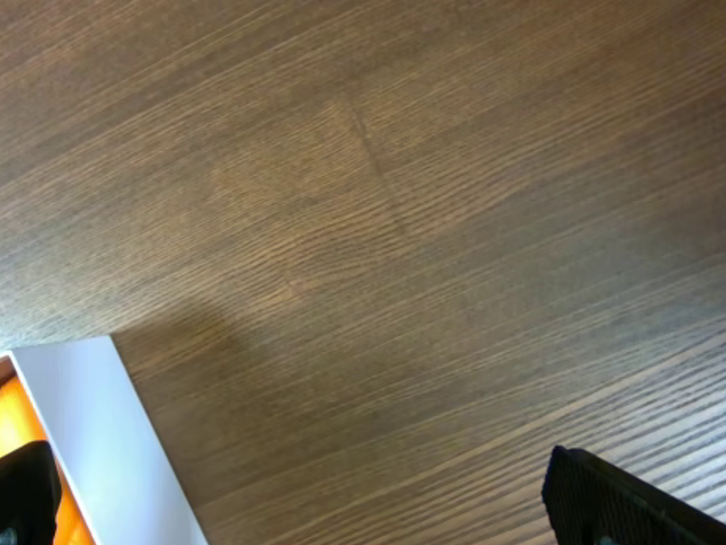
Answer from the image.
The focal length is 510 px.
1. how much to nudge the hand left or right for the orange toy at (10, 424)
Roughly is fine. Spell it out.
left by one hundred fifty-three millimetres
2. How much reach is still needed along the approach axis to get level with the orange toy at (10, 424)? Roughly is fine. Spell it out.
one hundred twenty-eight millimetres
